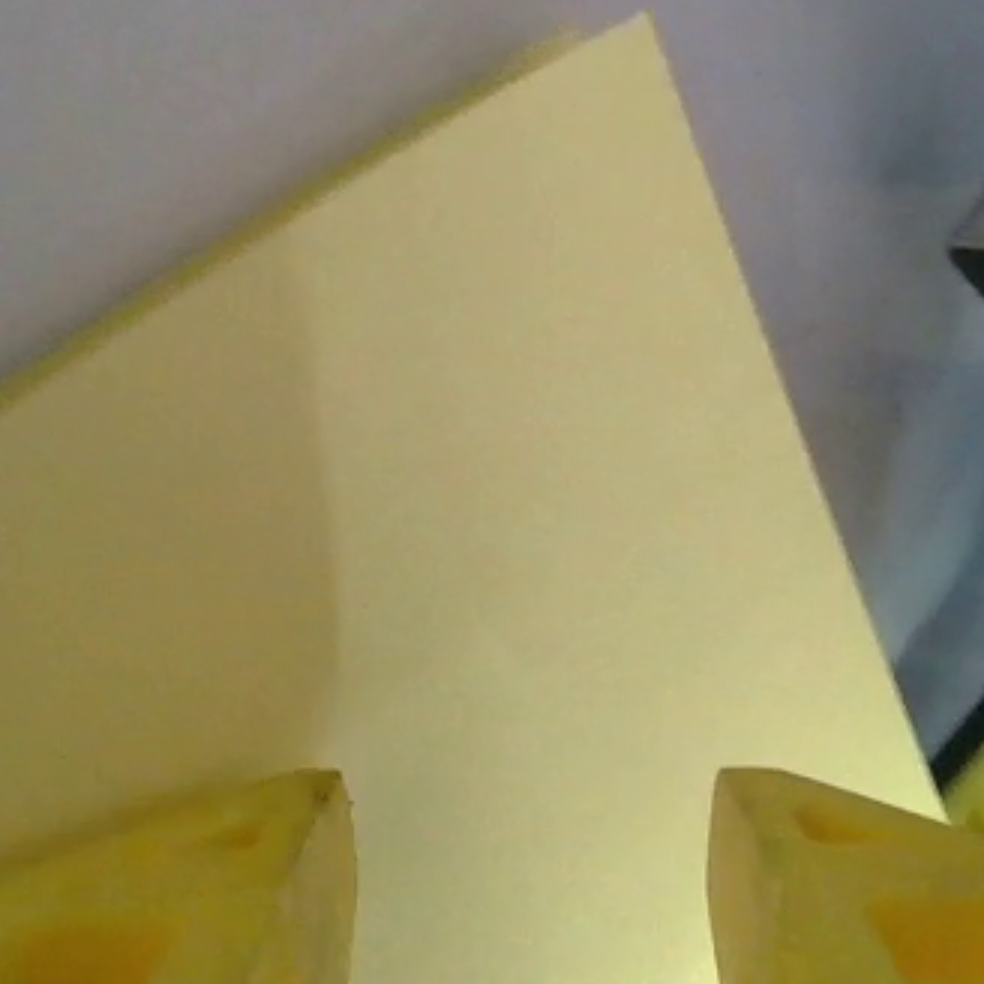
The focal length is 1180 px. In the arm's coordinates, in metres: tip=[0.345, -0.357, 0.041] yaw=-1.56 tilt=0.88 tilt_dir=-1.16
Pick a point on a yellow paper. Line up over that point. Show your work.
Yellow paper: at (427, 499)
Going straight down, the gripper lands at: (400, 773)
Error right in the image: about 0.002 m
Error up in the image: about 0.024 m
Image right, in the arm's axes = (cos(yaw), sin(yaw)) = (cos(-1.56), sin(-1.56)) = (0.011, -1.000)
Image up, in the arm's axes = (-sin(yaw), cos(yaw)) = (1.000, 0.011)
Move = error right * image right + error up * image up = 0.002 * (0.011, -1.000) + 0.024 * (1.000, 0.011) = (0.024, -0.002) m
New position = tip + move = (0.345, -0.357) + (0.024, -0.002) = (0.369, -0.359) m
Length of the move = sqrt(0.024^2 + (-0.002)^2) = 0.024 m
Already lined up (within 0.02 m)? 0.024 >= 0.02, so no
